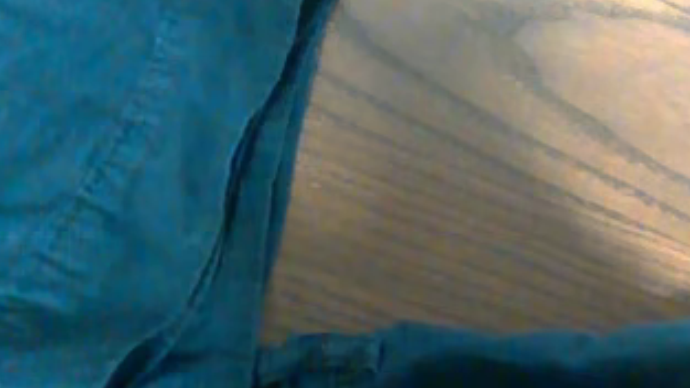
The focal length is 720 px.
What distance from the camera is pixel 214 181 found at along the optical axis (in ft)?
0.681

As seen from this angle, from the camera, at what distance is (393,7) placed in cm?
26.5

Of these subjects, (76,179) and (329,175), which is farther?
(329,175)

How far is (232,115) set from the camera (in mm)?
208

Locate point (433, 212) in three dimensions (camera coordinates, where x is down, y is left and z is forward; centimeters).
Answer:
(0.6, -3.0, 24.0)

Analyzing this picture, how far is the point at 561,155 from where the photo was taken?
0.834 ft

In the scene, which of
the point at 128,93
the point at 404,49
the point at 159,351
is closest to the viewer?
the point at 159,351

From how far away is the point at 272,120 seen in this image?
0.223 meters

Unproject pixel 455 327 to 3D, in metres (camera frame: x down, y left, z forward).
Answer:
(0.043, -0.036, 0.228)

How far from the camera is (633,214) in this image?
25.0 centimetres

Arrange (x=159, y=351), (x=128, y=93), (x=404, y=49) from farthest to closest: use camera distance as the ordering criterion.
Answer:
(x=404, y=49) > (x=128, y=93) > (x=159, y=351)

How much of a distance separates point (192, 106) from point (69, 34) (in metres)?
0.041

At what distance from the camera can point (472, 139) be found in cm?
25.1

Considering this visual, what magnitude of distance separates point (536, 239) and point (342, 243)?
0.067 m

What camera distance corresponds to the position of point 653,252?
24.6 cm

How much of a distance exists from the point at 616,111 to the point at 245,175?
0.142 meters

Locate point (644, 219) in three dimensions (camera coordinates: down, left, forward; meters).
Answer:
(0.009, -0.108, 0.250)

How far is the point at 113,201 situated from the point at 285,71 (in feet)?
0.199

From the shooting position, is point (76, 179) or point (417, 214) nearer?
point (76, 179)

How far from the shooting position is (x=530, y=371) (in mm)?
221

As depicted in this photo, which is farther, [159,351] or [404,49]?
[404,49]

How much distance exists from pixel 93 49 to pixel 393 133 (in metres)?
0.098

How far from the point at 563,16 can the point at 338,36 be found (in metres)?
0.090
